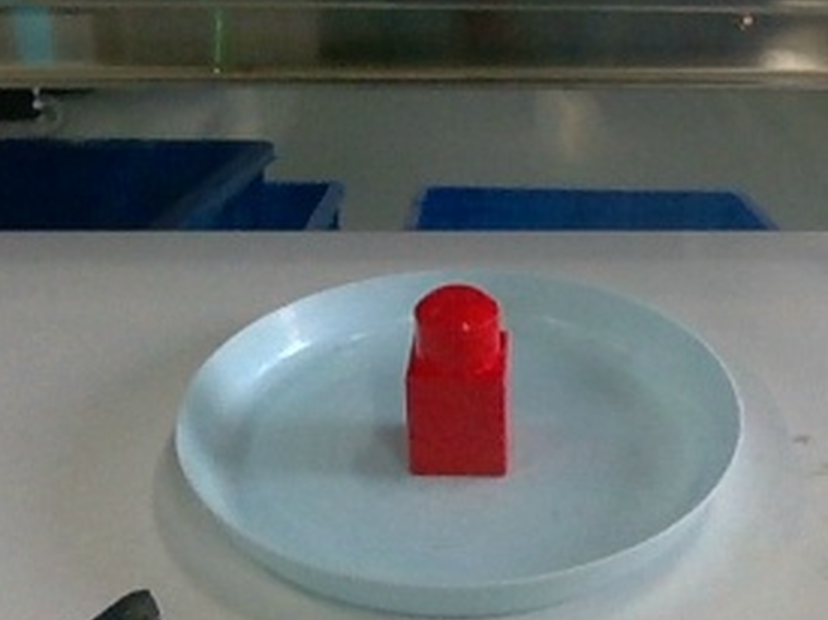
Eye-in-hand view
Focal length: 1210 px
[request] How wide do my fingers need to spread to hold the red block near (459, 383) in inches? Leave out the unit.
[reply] 1.2
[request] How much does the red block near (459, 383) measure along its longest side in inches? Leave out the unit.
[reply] 2.5
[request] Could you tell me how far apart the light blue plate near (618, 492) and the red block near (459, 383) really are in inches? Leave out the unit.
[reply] 2.5
